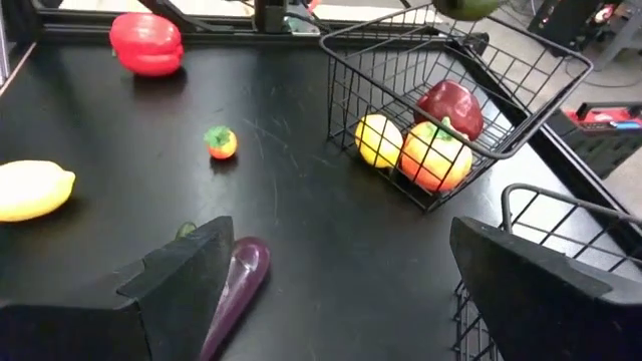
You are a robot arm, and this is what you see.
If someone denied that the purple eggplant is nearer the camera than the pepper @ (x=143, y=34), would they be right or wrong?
wrong
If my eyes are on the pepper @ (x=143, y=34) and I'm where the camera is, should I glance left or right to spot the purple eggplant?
right
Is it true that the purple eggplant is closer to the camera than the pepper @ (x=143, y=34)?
yes
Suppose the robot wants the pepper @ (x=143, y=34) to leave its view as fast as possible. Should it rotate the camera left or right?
right
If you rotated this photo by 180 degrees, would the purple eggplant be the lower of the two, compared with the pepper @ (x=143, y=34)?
no
